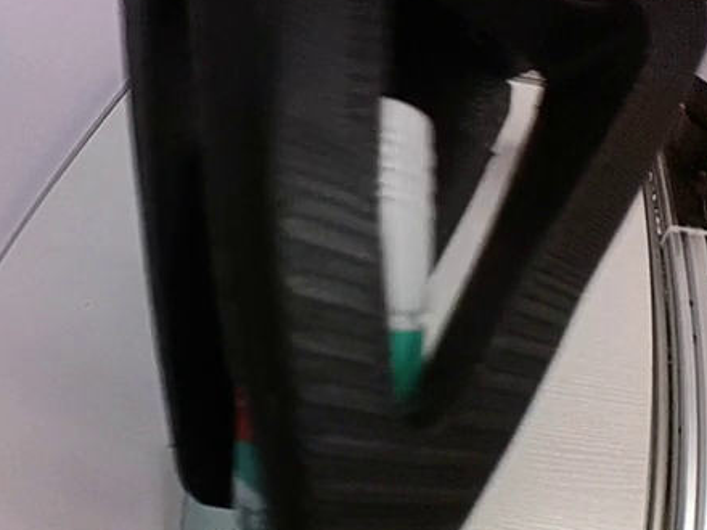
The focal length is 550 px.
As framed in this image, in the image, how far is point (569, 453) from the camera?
392 millimetres

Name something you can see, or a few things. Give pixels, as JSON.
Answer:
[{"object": "green tube", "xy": [408, 180]}]

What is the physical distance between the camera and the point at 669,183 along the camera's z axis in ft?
1.748

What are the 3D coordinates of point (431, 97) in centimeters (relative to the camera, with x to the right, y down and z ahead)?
(1.2, -2.6, 8.1)

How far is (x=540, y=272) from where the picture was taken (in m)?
0.054

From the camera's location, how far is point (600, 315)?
46.2cm

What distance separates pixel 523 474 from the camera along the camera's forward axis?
1.266 ft

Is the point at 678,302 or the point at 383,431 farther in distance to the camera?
the point at 678,302

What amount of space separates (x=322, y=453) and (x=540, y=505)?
0.394 metres

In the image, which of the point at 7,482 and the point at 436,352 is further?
the point at 7,482

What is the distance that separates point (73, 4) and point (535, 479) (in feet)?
2.539

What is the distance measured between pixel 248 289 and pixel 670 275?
1.764 ft

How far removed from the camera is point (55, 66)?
2.036 ft

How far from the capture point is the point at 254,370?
0.141 ft

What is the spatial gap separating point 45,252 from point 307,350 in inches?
24.83

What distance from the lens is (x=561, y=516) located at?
1.192 ft

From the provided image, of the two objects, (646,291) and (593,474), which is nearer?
(593,474)

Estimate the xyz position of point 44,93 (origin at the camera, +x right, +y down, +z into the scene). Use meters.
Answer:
(-0.399, -0.227, 0.611)
